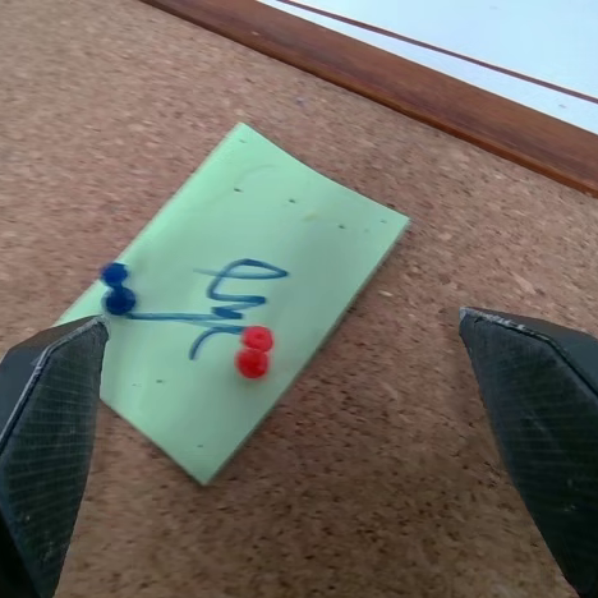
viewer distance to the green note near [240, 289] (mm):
119
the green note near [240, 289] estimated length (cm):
8
